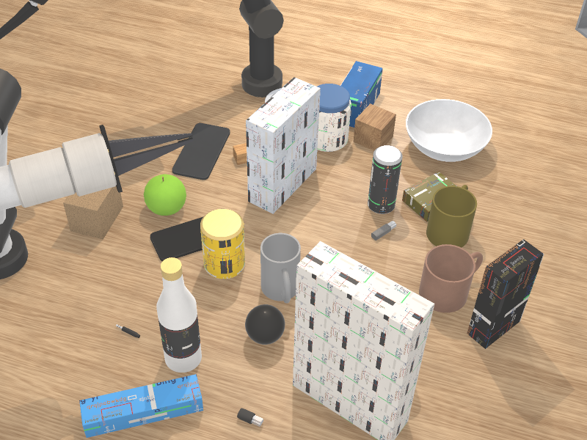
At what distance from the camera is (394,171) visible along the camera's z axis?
5.027ft

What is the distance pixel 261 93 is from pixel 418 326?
0.894 meters

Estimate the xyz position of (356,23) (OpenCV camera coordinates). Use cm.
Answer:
(15.4, -47.8, 205.5)

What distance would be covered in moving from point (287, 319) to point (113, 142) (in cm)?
43.4

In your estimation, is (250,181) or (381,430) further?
(250,181)

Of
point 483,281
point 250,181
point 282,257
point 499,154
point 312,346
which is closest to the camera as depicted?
point 312,346

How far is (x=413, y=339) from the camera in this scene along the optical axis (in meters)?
1.084

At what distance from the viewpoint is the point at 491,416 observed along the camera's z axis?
4.320 ft

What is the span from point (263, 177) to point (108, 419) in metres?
0.526

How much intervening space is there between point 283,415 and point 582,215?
718 mm

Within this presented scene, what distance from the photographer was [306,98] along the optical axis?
5.004ft

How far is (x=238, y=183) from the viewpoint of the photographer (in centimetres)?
166.3

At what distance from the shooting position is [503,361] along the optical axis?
1.388m

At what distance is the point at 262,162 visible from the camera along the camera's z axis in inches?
60.18

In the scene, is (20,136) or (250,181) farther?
(20,136)

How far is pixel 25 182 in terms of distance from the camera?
1.171m

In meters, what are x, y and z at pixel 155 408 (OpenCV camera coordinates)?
(-0.207, 0.284, 1.274)

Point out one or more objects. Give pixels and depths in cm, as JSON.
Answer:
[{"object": "box", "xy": [504, 292], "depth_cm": 129.9}, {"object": "jar", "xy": [333, 117], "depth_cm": 166.0}]
